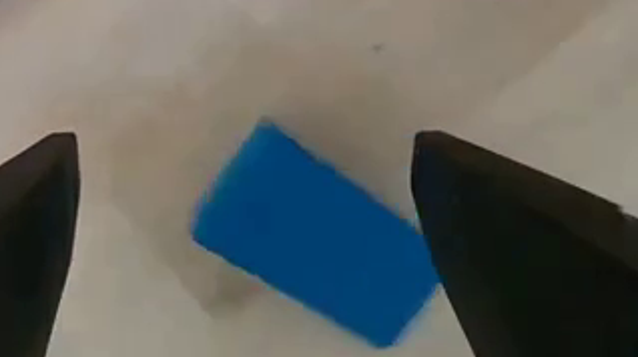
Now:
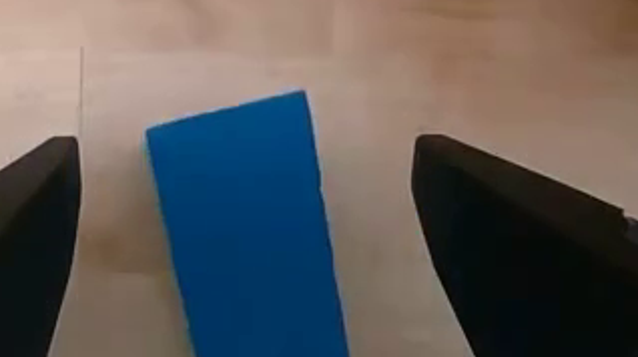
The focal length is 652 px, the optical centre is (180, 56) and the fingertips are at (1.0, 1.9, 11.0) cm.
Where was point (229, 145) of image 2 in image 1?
[252, 186]
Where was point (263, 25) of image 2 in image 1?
[208, 58]
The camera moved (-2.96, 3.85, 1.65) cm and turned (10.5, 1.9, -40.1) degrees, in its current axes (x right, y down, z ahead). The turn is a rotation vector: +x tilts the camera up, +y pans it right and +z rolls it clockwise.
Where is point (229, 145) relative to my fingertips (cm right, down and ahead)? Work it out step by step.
In image 1: (252, 186)
Lens distortion: small
With the camera's turn undone = (252, 186) rotated by (-10.5, -1.9, 40.1) degrees = (87, 316)
Parallax in y = 316 - 145 = 171 px
Pixels from centre = 316 - 56 = 260 px
Depth = (focal length * move down - pixels from centre * move ahead) / parallax = (652 * 3.85 - 260 * 1.65) / 171 = (2510.2 - 429) / 171 = 2081.2 / 171 = 12.2 cm
Right of the camera = (x - centre x) * depth / focal length = (229 - 180) * 12.2 / 652 = 0.9 cm
Down from the camera = (y - centre y) * depth / focal length = (145 - 56) * 12.2 / 652 = 1.7 cm
Offset = (right, down, depth) - fingertips = (0.9, 1.7, 12.2) - (1.0, 1.9, 11.0) = (-0.1, -0.2, 1.2) cm
Would closing now pinch that exact spot? maybe
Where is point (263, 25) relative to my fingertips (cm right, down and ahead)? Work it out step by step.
In image 1: (208, 58)
Lens distortion: small
With the camera's turn undone = (208, 58) rotated by (-10.5, -1.9, 40.1) degrees = (140, 180)
Parallax in y = 180 - 25 = 155 px
Pixels from centre = 180 - 56 = 124 px
Depth = (focal length * move down - pixels from centre * move ahead) / parallax = (652 * 3.85 - 124 * 1.65) / 155 = (2510.2 - 204.6) / 155 = 2305.6 / 155 = 14.9 cm
Right of the camera = (x - centre x) * depth / focal length = (263 - 180) * 14.9 / 652 = 1.9 cm
Down from the camera = (y - centre y) * depth / focal length = (25 - 56) * 14.9 / 652 = -0.7 cm
Offset = (right, down, depth) - fingertips = (1.9, -0.7, 14.9) - (1.0, 1.9, 11.0) = (0.9, -2.6, 3.9) cm
Would closing now pinch that exact spot? no
